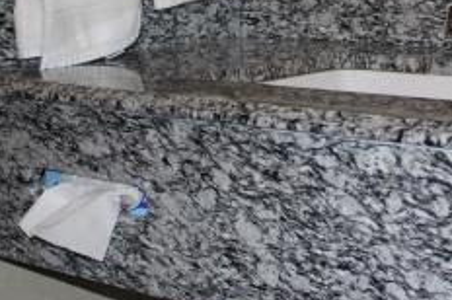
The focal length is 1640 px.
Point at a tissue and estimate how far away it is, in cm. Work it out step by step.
Pixel: (80, 213)
Opposite edges: (20, 221), (145, 205)
Size in the image = √((145 - 20)² + (221 - 205)²) = 126 px
Physical size ≈ 18.0 cm
Depth = focal length · physical size / size in the image = 1640 · 18.0 / 126 = 234.3 cm
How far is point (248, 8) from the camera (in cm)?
302.0
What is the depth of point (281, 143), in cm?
213.3
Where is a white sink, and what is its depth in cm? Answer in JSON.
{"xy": [437, 86], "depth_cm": 258.0}
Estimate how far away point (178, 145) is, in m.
2.241
